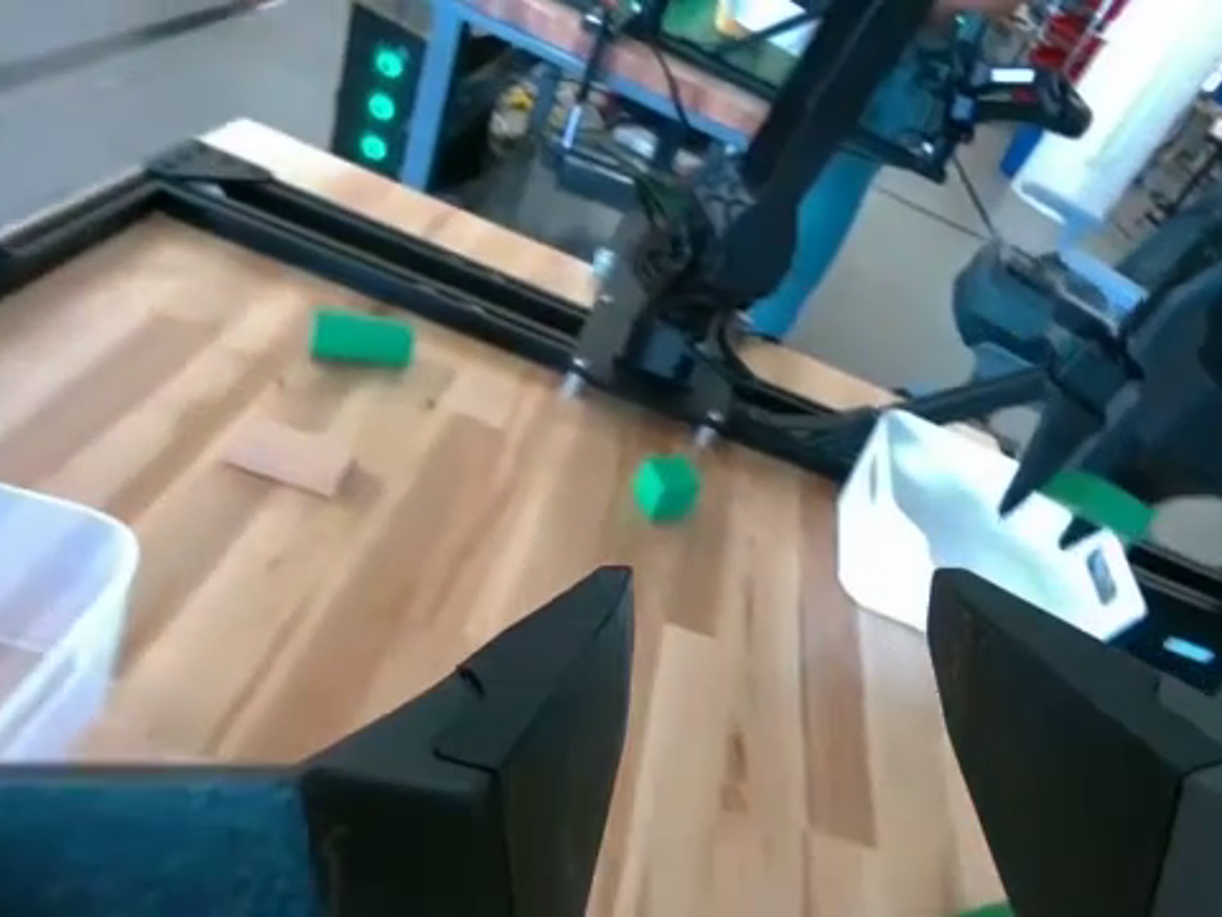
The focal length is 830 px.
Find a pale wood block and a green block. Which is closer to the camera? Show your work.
Pale wood block: pixel (271, 449), depth ≈ 45.3 cm
Green block: pixel (355, 340), depth ≈ 52.2 cm
Compare the depths: 45.3 < 52.2
Closer to the camera: pale wood block
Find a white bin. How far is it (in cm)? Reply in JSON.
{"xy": [16, 559], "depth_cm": 31.2}
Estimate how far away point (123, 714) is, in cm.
32.6
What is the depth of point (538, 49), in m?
1.475
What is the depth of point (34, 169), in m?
1.909
